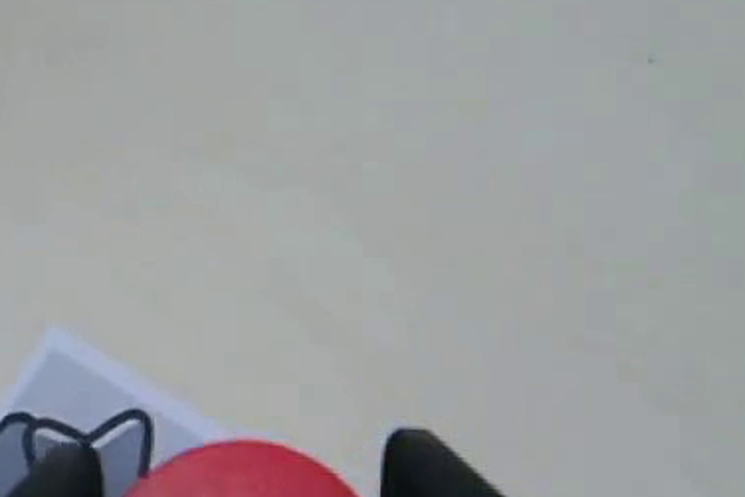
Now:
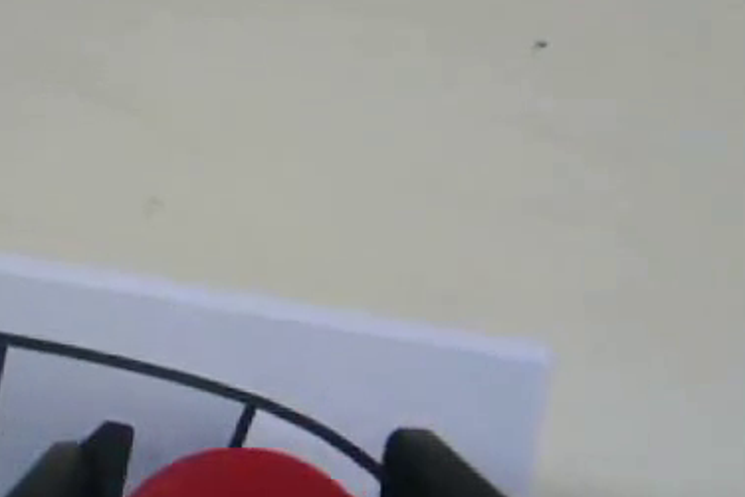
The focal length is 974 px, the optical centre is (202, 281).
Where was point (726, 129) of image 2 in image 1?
out of view
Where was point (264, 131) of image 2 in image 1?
out of view
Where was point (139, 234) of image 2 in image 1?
out of view
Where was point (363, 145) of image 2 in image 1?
out of view
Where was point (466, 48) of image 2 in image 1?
out of view
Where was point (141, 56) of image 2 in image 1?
out of view
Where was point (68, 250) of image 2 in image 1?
out of view
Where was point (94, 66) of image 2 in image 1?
out of view
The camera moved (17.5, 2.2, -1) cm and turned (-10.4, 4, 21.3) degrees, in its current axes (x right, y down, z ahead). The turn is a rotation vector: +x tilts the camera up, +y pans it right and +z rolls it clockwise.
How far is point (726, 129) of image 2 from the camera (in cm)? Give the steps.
In image 1: out of view, so can't triangulate
Depth ≈ 18.8 cm
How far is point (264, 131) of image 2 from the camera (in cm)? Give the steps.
In image 1: out of view, so can't triangulate
Depth ≈ 19.9 cm
